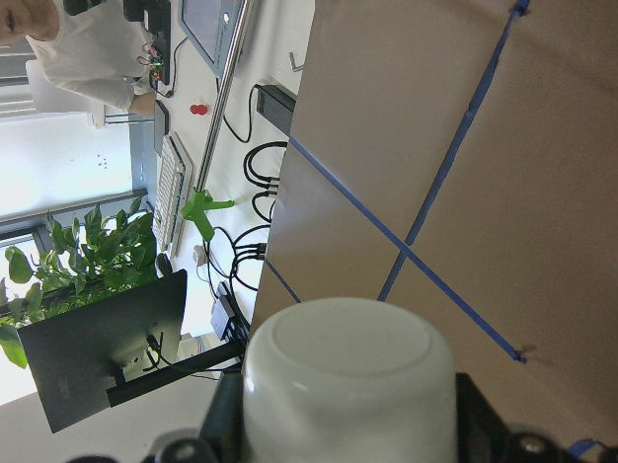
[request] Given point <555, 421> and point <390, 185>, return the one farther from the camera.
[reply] point <390, 185>
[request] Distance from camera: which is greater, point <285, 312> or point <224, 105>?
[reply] point <224, 105>
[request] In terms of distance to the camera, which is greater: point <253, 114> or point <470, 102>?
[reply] point <253, 114>
